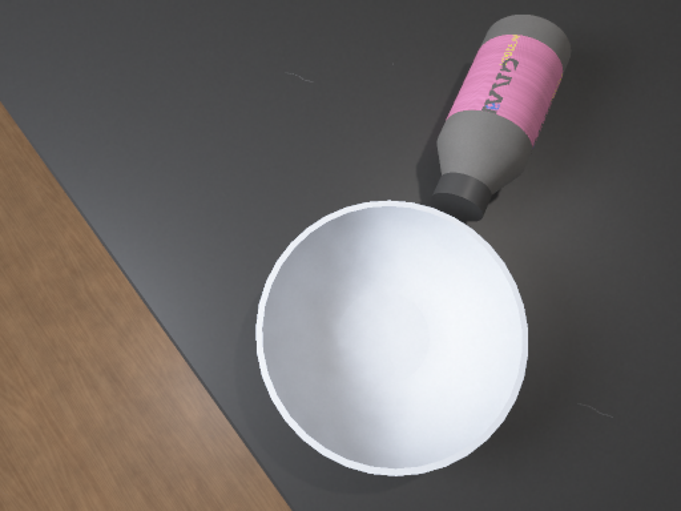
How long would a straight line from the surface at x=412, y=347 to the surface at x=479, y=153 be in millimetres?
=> 111
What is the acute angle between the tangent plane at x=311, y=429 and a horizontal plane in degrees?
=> 70
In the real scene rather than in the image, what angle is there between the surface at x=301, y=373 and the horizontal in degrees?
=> 51
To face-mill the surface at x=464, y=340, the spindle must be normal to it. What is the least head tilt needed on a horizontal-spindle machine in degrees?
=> 46
